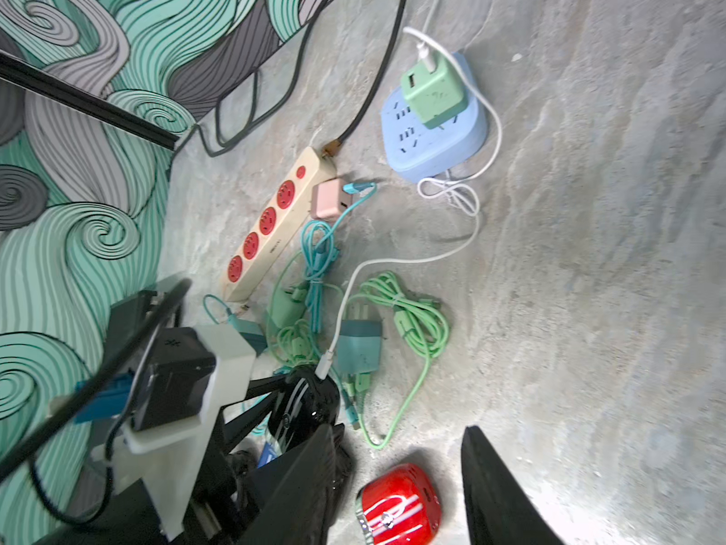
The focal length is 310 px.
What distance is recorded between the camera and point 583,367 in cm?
20.5

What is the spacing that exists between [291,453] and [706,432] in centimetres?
25.3

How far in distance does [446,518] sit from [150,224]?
86.0cm

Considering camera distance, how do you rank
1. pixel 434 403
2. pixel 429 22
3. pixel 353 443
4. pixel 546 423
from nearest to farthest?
pixel 546 423, pixel 434 403, pixel 353 443, pixel 429 22

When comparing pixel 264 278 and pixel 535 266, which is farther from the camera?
pixel 264 278

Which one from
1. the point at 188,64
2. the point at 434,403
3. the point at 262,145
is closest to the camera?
the point at 434,403

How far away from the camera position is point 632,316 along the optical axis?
192mm

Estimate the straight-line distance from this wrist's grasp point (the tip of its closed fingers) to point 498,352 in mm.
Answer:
180

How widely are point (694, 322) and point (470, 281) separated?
5.81 inches

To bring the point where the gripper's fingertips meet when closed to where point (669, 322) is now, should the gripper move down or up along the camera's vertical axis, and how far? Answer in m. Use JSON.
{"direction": "up", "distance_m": 0.019}

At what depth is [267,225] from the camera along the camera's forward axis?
433 millimetres

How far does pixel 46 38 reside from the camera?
23.99 inches

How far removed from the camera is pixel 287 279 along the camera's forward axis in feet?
1.426

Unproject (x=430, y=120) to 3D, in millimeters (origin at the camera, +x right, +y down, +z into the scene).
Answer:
(63, -129, 271)

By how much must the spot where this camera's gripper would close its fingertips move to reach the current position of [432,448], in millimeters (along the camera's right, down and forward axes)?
(52, 94, 170)

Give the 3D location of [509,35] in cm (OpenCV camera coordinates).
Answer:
(14.3, -21.5, 28.2)

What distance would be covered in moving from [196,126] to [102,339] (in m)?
0.484

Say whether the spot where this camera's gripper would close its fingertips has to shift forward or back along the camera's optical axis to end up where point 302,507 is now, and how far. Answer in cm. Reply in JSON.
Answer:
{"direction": "back", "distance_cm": 2.5}

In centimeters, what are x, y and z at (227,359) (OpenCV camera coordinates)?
(-6.3, 3.8, 15.2)

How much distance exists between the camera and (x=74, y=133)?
724mm

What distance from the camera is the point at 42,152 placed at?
0.684m

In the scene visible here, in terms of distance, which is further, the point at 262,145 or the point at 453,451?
the point at 262,145

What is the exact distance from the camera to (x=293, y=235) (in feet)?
1.447

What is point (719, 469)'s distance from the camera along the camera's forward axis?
0.513 feet

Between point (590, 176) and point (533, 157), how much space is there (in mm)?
47

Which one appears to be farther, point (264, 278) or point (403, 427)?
point (264, 278)

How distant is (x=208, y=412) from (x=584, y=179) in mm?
287
